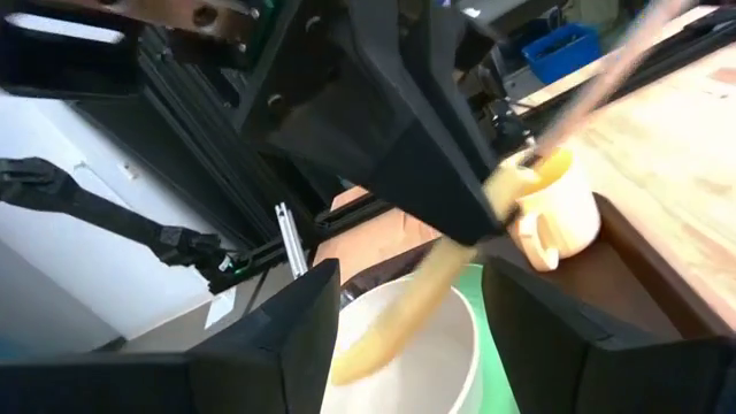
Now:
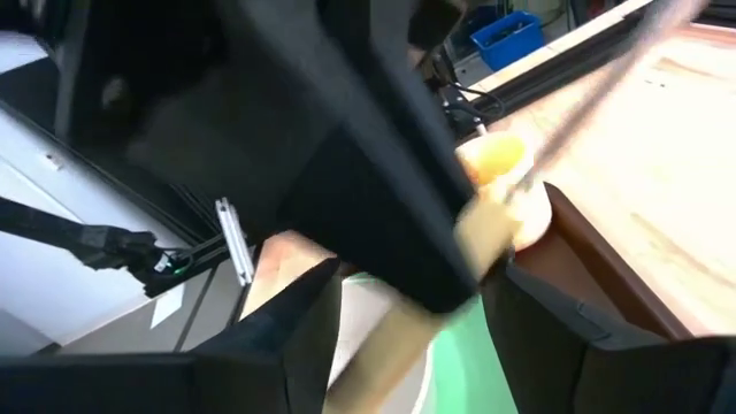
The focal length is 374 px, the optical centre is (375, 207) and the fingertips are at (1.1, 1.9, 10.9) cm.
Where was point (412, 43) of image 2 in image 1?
[456, 67]
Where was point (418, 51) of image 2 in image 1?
[459, 72]
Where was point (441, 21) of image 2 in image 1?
[478, 49]
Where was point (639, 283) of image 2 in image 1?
[688, 289]
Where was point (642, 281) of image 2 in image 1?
[690, 287]
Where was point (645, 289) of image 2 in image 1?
[694, 295]
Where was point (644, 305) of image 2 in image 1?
[692, 310]
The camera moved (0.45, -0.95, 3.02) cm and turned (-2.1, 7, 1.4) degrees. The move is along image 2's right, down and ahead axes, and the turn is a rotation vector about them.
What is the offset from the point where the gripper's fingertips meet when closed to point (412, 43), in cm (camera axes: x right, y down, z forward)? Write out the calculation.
Match in image 1: (456, 67)
Lens distortion: small
Corrected for the turn = (456, 67) rotated by (2.1, -7, -1.4) degrees = (406, 52)
Parallax in y = 52 - 43 = 9 px, too small to triangulate
Estimated depth ≈ 15.2 cm
Right of the camera = (x - centre x) × depth / focal length = (412 - 375) × 15.2 / 374 = 1.5 cm
Down from the camera = (y - centre y) × depth / focal length = (43 - 207) × 15.2 / 374 = -6.7 cm
Offset = (right, down, depth) - fingertips = (1.5, -6.7, 15.2) - (1.1, 1.9, 10.9) = (0.4, -8.6, 4.3) cm
Between the fingers? no
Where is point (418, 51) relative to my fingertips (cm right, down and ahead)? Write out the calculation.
Match in image 1: (459, 72)
Lens distortion: small
Corrected for the turn = (459, 72) rotated by (2.1, -7, -1.4) degrees = (409, 58)
Parallax in x = 409 - 418 = -9 px, too small to triangulate
Estimated depth ≈ 15.4 cm
Right of the camera = (x - centre x) × depth / focal length = (418 - 375) × 15.4 / 374 = 1.8 cm
Down from the camera = (y - centre y) × depth / focal length = (51 - 207) × 15.4 / 374 = -6.4 cm
Offset = (right, down, depth) - fingertips = (1.8, -6.4, 15.4) - (1.1, 1.9, 10.9) = (0.7, -8.3, 4.5) cm
Between the fingers? no
